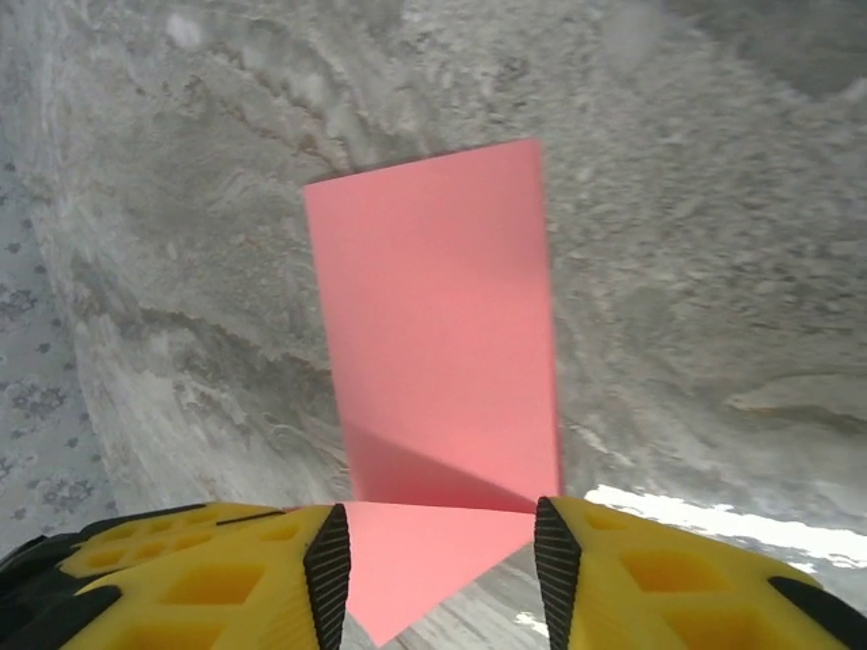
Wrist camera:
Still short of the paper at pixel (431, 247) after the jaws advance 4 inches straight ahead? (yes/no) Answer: No.
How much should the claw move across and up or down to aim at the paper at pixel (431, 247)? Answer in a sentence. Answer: That's 0.1 inches left and 1.1 inches up.
